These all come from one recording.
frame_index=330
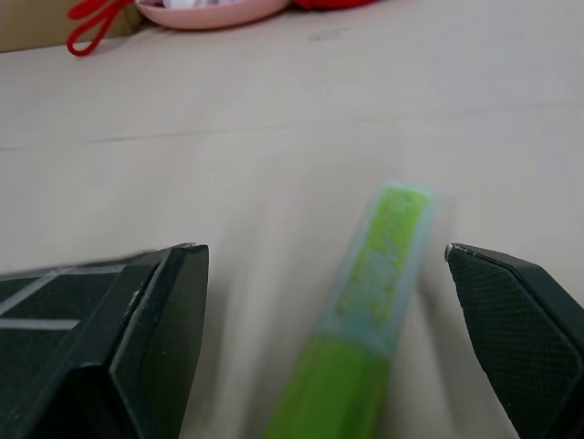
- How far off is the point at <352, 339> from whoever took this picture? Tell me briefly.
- The depth of the point at <352, 339> is 4.2 inches.
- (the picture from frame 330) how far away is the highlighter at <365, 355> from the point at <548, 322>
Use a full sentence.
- Taking depth into account, the point at <548, 322> and the highlighter at <365, 355> are 2.0 inches apart.
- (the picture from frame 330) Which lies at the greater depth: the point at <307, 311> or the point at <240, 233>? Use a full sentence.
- Between the point at <307, 311> and the point at <240, 233>, the object deeper in the scene is the point at <240, 233>.
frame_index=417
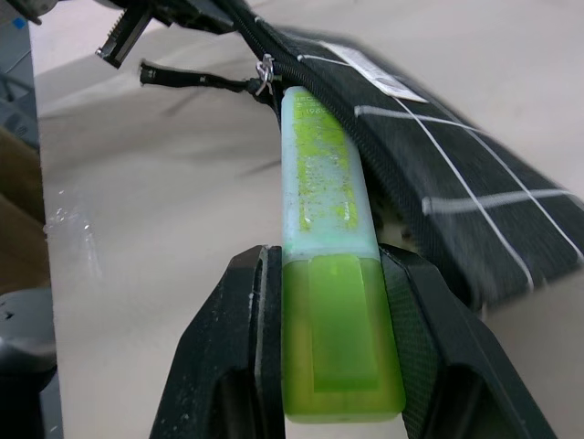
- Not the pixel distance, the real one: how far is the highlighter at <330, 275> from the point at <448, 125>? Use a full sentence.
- The point at <448, 125> lies at a distance from the highlighter at <330, 275> of about 3.3 inches.
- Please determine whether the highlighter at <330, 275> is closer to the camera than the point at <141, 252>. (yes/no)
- yes
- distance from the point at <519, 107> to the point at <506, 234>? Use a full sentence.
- The point at <506, 234> lies at a distance from the point at <519, 107> of about 5.6 inches.
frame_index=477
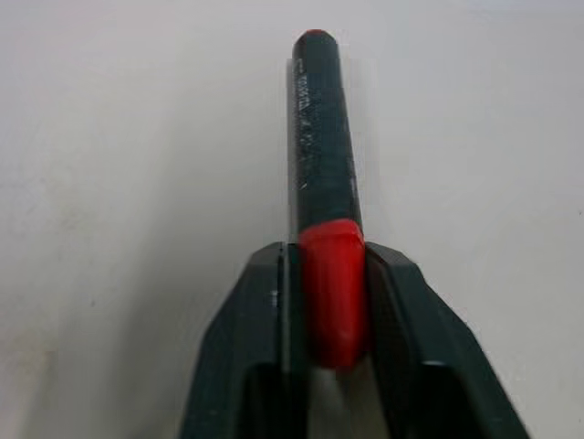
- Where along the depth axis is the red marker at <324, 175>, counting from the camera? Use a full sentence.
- In camera coordinates, the red marker at <324, 175> has a depth of 3.8 inches.
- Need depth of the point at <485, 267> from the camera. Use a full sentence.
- The range from the camera to the point at <485, 267> is 4.0 inches.
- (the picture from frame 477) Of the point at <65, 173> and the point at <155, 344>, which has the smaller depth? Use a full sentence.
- Out of the point at <65, 173> and the point at <155, 344>, closest to the camera is the point at <155, 344>.
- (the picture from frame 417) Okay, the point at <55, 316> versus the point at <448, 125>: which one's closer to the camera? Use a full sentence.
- Of the point at <55, 316> and the point at <448, 125>, nearest the camera position is the point at <448, 125>.
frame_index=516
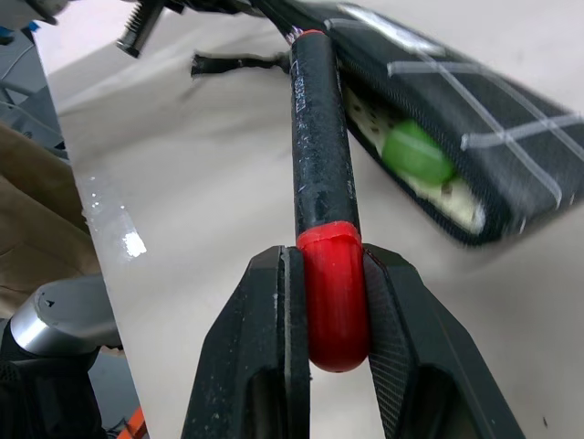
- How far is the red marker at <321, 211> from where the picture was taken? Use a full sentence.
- The range from the camera to the red marker at <321, 211> is 3.6 inches.
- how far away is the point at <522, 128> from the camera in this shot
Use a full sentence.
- From the viewpoint of this photo, the point at <522, 128> is 4.7 inches away.
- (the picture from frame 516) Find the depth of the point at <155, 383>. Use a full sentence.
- Relative to the camera, the point at <155, 383> sits at a depth of 6.9 inches.
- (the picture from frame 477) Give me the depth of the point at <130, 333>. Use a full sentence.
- Along the camera's viewing axis, the point at <130, 333> is 3.7 inches out.
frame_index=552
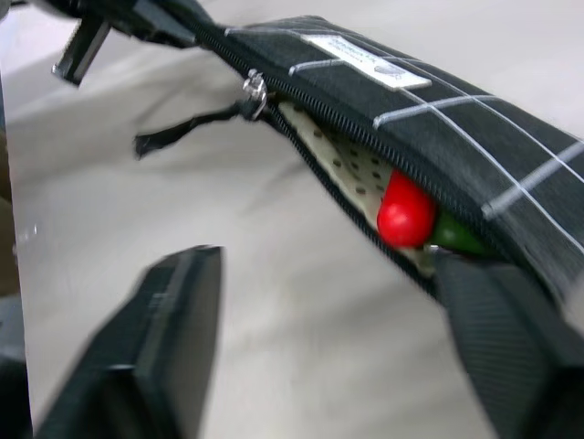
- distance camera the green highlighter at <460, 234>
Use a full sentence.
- The green highlighter at <460, 234> appears at a camera distance of 4.1 inches.
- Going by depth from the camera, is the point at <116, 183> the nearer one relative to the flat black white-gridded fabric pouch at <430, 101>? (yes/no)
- no
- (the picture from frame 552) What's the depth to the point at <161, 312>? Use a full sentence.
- The point at <161, 312> lies at roughly 2.5 inches from the camera.
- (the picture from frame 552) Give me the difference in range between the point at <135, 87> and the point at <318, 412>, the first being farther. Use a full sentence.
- The offset in depth of the point at <135, 87> relative to the point at <318, 412> is 5.6 inches.
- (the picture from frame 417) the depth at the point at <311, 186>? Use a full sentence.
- The z-distance from the camera to the point at <311, 186> is 4.1 inches.
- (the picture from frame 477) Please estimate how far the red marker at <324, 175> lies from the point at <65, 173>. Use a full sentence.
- A string stretched from the red marker at <324, 175> to the point at <65, 173> would measure 3.2 inches.
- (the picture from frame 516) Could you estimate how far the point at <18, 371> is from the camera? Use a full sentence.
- From the look of it, the point at <18, 371> is 12.1 inches from the camera.
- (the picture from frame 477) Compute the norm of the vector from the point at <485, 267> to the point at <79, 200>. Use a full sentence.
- From the point at <485, 267> to the point at <79, 200> it is 4.8 inches.
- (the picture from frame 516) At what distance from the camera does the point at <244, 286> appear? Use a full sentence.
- The camera is separated from the point at <244, 286> by 2.9 inches.
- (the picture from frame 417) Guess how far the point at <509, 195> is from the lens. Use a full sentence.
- From the lens, the point at <509, 195> is about 4.3 inches away.
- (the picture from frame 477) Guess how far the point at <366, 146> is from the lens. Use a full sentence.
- The distance between the lens and the point at <366, 146> is 4.8 inches.
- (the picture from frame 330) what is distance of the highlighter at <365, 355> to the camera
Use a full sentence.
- The highlighter at <365, 355> lies at roughly 4.1 inches from the camera.
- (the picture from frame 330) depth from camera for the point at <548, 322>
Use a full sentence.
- Measured from the camera, the point at <548, 322> is 2.4 inches away.
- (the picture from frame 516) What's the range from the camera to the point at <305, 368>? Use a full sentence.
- Looking through the camera, the point at <305, 368> is about 2.4 inches away.
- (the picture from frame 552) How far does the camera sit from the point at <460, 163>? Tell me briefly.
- The depth of the point at <460, 163> is 4.2 inches.
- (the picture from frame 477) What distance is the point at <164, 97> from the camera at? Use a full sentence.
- From where the picture was taken, the point at <164, 97> is about 5.1 inches away.
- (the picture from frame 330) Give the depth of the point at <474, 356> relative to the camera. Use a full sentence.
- The range from the camera to the point at <474, 356> is 4.1 inches.
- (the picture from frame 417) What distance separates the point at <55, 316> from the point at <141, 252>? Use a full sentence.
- Between the point at <55, 316> and the point at <141, 252>, the distance is 2.2 inches.
